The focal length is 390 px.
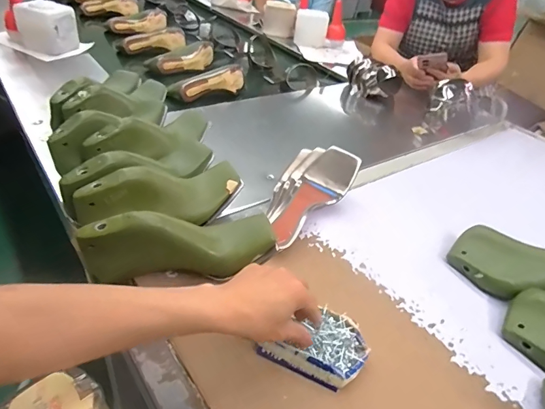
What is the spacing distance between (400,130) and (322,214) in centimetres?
73.8

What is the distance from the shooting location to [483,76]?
1.36 metres

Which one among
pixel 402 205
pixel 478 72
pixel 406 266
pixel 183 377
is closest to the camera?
pixel 183 377

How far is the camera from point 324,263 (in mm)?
588

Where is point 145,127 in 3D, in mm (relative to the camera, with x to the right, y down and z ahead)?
(-215, -131, 661)

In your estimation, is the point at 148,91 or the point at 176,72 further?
the point at 176,72

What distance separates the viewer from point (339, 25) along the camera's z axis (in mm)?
1552

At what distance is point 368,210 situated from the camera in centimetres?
70.9

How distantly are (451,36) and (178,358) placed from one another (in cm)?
150.0

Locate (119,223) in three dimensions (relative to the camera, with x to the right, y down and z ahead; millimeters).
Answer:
(-179, 22, 456)

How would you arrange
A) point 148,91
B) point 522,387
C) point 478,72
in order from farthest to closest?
1. point 478,72
2. point 148,91
3. point 522,387

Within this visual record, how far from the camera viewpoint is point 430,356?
48.7cm

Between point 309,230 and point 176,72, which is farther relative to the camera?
point 176,72

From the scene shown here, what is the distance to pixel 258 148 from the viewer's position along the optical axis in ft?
3.53

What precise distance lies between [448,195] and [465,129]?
408 millimetres

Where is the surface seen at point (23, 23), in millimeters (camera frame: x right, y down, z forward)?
(-670, -488, 1054)

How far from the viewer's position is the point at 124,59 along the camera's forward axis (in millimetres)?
1245

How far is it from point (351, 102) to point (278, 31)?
62.8 centimetres

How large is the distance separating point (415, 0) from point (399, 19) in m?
0.11

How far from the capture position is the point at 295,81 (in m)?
1.34

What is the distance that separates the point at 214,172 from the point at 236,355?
0.29 m

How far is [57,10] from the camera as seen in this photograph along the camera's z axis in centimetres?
106.2
